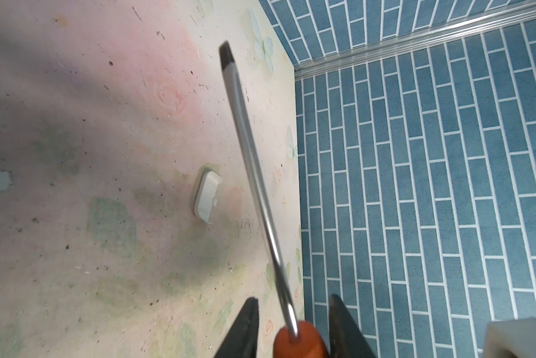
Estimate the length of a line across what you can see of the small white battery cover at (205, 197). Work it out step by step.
Actual span ≈ 5.5 cm
Opposite edges: (200, 218), (213, 170)
Span in the image = √((213 − 200)² + (218 − 170)²) = 50 px
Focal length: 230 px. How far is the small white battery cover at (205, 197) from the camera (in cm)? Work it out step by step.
Depth = focal length × actual span / span in the image = 230 × 5.5 / 50 = 25.3 cm
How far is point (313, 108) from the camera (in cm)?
72.9
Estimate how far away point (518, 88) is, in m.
0.543
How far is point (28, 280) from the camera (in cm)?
12.8
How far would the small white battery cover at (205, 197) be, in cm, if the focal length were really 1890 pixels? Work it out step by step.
Depth = focal length × actual span / span in the image = 1890 × 5.5 / 50 = 207.9 cm
